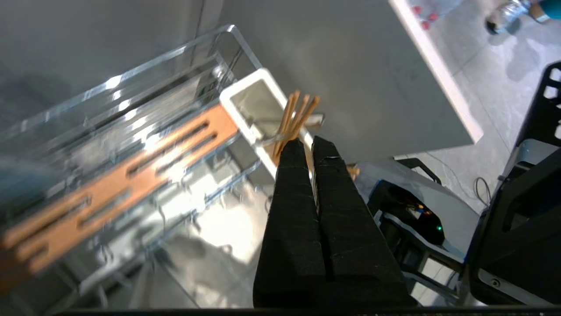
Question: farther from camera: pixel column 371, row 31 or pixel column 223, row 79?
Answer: pixel column 223, row 79

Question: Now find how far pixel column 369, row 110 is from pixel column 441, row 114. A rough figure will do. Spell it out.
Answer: nine centimetres

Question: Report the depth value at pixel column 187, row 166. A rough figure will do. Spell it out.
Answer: thirty-nine centimetres

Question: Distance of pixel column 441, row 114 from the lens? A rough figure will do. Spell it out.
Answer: twenty-seven centimetres

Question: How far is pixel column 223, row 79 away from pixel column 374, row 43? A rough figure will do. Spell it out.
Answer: thirty-one centimetres

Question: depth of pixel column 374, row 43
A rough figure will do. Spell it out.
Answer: twenty-eight centimetres

